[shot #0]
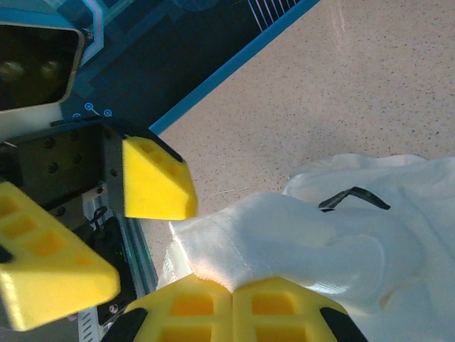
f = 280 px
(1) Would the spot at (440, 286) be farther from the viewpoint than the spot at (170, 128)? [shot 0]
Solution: no
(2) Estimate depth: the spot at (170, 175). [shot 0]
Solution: around 16.6 cm
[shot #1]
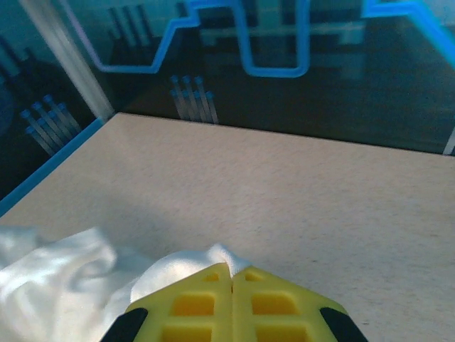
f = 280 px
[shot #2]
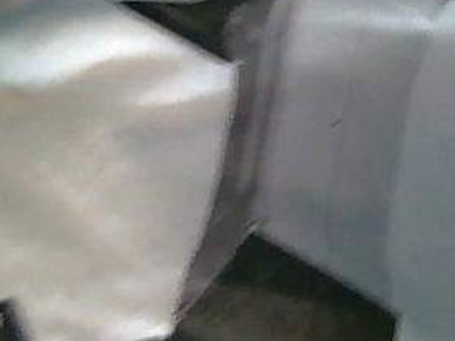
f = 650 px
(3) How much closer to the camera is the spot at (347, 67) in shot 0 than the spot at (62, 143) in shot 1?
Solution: 34.5 cm
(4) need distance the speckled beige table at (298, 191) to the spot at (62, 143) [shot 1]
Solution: around 71.9 cm
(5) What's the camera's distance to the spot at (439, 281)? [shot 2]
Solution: around 12.6 cm
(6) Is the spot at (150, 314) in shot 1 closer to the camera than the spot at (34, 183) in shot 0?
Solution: yes
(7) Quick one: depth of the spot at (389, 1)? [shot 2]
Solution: around 12.9 cm
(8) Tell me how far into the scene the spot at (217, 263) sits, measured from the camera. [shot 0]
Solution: around 7.8 cm
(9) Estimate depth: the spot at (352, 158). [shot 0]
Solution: around 38.7 cm
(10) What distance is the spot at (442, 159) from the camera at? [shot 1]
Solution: around 50.4 cm
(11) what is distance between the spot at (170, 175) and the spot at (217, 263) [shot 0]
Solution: around 9.6 cm
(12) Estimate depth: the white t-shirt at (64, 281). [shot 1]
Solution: around 28.6 cm
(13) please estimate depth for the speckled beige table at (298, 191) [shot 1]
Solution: around 52.5 cm
